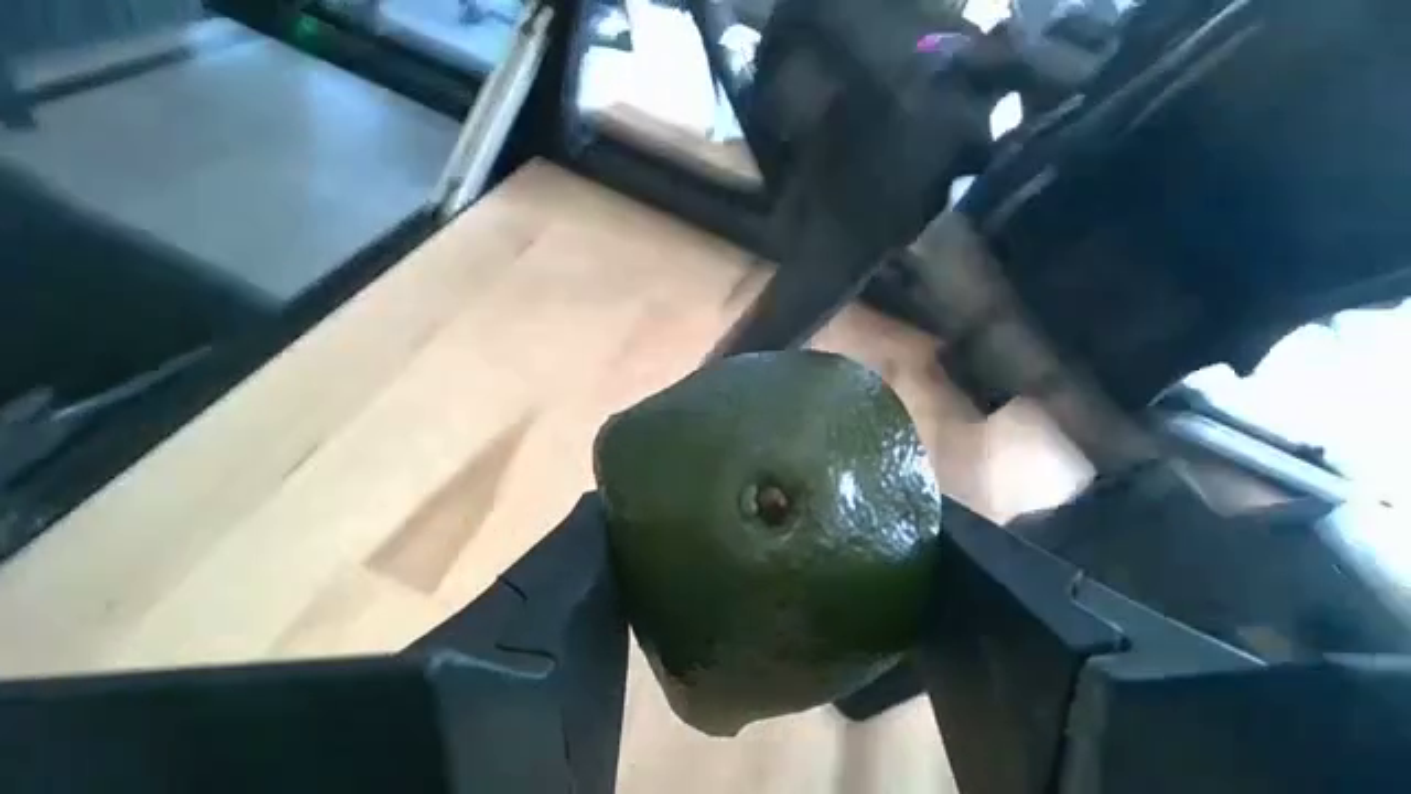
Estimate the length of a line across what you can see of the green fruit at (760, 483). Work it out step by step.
True span: about 4.7 cm
Edges: (720, 363), (832, 700)
Span in the image = sqrt((832 - 720)^2 + (700 - 363)^2) = 355 px
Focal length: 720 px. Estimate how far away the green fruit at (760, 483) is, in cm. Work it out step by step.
Distance = focal length * true span / span in the image = 720 * 4.7 / 355 = 9.5 cm
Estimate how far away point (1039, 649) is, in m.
0.068
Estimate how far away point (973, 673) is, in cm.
8.1
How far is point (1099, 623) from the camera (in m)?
0.065
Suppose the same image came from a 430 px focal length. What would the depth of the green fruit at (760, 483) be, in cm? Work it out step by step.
Distance = focal length * true span / span in the image = 430 * 4.7 / 355 = 5.7 cm
